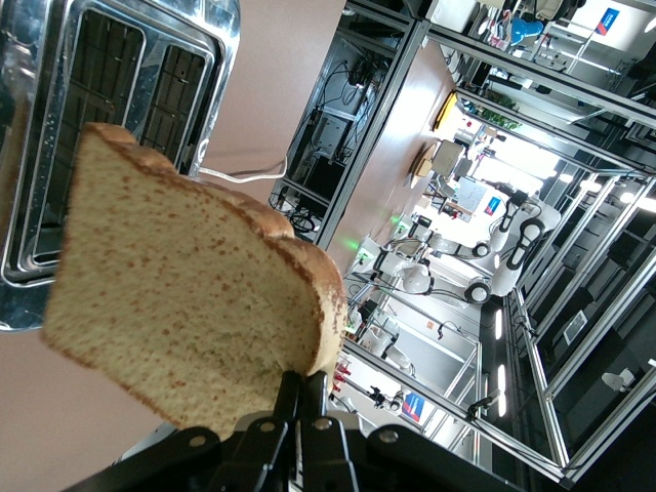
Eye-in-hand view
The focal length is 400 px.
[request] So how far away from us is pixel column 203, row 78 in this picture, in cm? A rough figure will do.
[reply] The depth is 26 cm.
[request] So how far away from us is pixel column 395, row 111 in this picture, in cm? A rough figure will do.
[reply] The depth is 143 cm.
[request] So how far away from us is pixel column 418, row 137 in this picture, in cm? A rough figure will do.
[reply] The depth is 207 cm.
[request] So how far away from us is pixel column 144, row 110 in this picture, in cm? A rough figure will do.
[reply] The depth is 23 cm.
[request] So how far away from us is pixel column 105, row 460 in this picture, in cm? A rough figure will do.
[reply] The depth is 80 cm.
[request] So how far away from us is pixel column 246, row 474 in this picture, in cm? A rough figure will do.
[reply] The depth is 9 cm.
